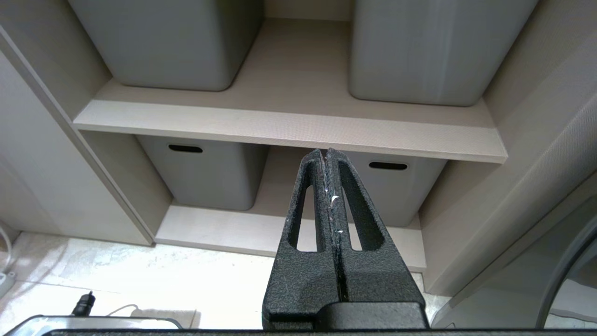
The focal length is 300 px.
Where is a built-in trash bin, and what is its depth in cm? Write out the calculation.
Pixel: (173, 45)
Edges: (95, 45), (251, 45)
Size in the image = 251 - 95 = 156 px
Physical size ~ 28.0 cm
Depth = focal length * physical size / size in the image = 300 * 28.0 / 156 = 53.8 cm
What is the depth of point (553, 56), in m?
0.374
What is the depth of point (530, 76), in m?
0.413
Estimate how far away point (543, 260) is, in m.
0.388
